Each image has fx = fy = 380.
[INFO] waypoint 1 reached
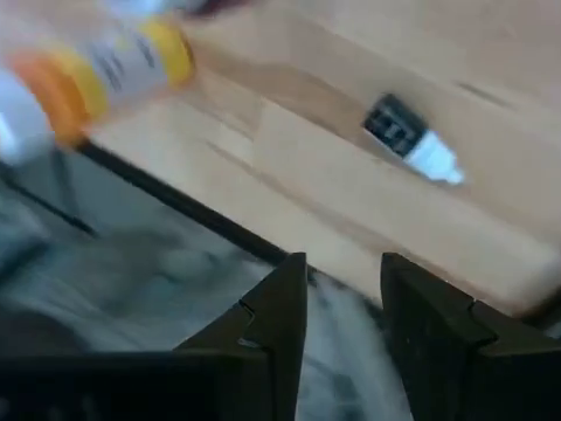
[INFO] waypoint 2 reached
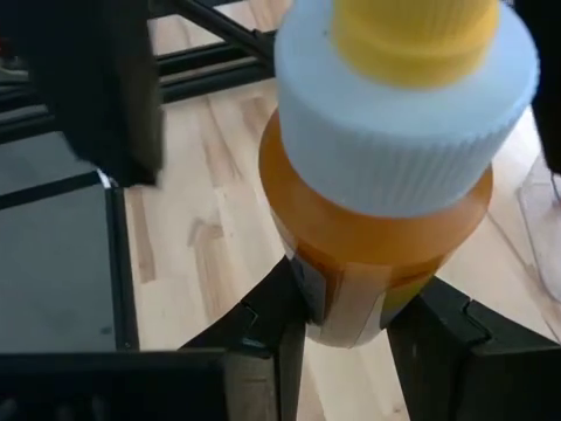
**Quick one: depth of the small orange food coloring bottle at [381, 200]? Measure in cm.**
4.6

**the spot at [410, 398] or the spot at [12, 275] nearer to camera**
spot at [410, 398]

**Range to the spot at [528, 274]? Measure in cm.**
35.6

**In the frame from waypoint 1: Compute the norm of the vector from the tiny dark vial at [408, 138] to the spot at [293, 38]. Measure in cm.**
6.7

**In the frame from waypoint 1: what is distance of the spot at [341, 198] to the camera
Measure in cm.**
20.6

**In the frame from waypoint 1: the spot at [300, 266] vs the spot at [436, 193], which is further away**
spot at [436, 193]

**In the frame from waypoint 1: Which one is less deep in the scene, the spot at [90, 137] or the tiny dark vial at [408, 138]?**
tiny dark vial at [408, 138]

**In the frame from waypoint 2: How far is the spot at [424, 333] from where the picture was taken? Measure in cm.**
7.6

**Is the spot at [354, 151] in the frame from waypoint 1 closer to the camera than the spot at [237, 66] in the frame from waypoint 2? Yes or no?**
yes

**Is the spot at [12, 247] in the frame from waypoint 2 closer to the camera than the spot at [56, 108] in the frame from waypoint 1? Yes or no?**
no

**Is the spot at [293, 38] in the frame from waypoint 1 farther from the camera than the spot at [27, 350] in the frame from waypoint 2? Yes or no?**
no

